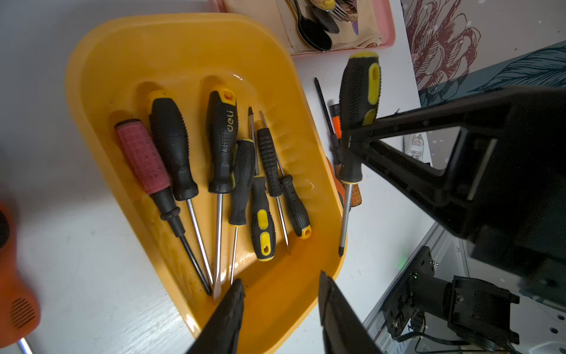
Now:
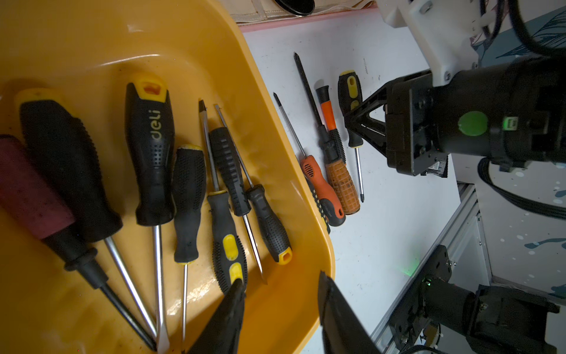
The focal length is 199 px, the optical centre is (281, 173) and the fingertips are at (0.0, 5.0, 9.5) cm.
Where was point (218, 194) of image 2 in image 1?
[258, 178]
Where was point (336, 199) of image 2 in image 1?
[344, 192]
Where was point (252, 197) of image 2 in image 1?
[284, 183]
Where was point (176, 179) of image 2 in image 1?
[237, 161]
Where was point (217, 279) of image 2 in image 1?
[252, 242]
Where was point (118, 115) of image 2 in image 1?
[203, 112]
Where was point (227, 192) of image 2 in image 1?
[264, 177]
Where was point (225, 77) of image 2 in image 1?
[274, 92]
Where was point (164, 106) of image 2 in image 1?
[234, 109]
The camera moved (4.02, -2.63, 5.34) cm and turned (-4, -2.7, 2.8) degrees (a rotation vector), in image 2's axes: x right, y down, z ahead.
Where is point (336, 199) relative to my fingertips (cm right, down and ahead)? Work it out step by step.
Same point in image 1: (344, 192)
Lens distortion: small
With the camera's turn undone = (344, 192) rotated by (4, 2.7, -2.8) degrees = (355, 175)
Disparity in y = 175 - 199 = -24 px
Pixels from centre = 175 - 173 = 2 px
Depth = (focal length * move down - pixels from centre * move ahead) / disparity = (199 * (-2.63) - 2 * 5.34) / (-24) = (-523.37 - 10.68) / (-24) = -534.05 / (-24) = 22.3 cm
Right of the camera ~ 6.1 cm
Down from the camera ~ 2.7 cm
Offset = (right, down, depth) - fingertips = (6.1, 2.7, 22.3) - (0.0, 5.0, 9.5) = (6.1, -2.3, 12.8) cm
Is that point where the fingertips would close? no
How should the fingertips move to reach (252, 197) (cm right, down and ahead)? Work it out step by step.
Same point in image 1: (284, 183)
Lens distortion: small
With the camera's turn undone = (284, 183) rotated by (4, 2.7, -2.8) degrees = (294, 169)
Disparity in x = 294 - 252 = 42 px
Pixels from centre = 294 - 281 = 13 px
Depth = (focal length * move right - pixels from centre * move ahead) / disparity = (199 * 4.02 - 13 * 5.34) / 42 = (799.98 - 69.42) / 42 = 730.56 / 42 = 17.4 cm
Right of the camera = (x - centre x) * depth / focal length = (252 - 281) * 17.4 / 199 = -2.5 cm
Down from the camera = (y - centre y) * depth / focal length = (197 - 173) * 17.4 / 199 = 2.1 cm
Offset = (right, down, depth) - fingertips = (-2.5, 2.1, 17.4) - (0.0, 5.0, 9.5) = (-2.5, -2.9, 7.9) cm
Is that point where the fingertips would close? no
